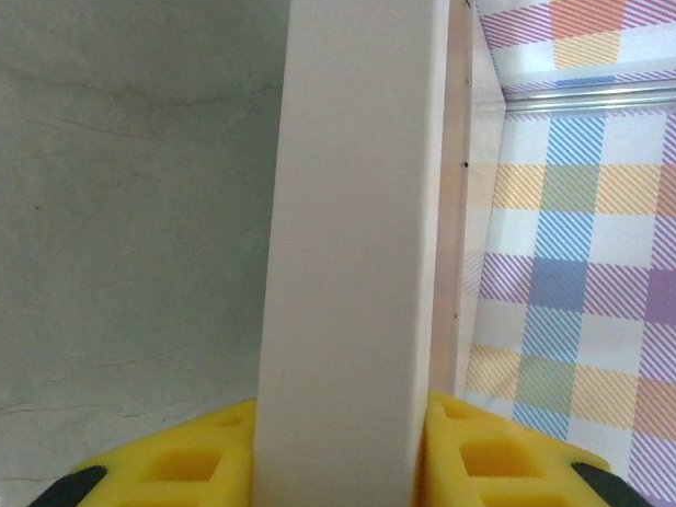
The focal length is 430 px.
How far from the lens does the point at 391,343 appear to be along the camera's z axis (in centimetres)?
6.8

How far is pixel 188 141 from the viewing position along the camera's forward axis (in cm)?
18.7

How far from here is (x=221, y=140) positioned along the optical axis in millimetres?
204

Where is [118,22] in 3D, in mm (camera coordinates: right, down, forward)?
(-80, -84, 154)

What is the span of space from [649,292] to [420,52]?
0.809 meters

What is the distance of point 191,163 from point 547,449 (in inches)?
6.78

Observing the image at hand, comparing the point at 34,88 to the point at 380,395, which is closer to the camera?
the point at 380,395

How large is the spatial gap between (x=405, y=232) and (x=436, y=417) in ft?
0.113

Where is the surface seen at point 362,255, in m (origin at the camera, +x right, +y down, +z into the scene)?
(0.004, 0.000, 0.070)

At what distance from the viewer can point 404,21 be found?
0.234 ft

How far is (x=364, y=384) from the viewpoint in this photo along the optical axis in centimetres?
6.8

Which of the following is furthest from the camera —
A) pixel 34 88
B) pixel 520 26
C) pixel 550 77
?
pixel 550 77

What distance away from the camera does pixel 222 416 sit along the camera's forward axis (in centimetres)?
7.8

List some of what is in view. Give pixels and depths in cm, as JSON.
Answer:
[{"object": "white rail", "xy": [347, 211], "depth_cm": 7.1}]

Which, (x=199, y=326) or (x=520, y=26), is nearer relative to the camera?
(x=199, y=326)

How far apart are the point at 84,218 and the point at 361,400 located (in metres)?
0.131

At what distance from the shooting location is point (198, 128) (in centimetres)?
19.1

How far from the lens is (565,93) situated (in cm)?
78.1
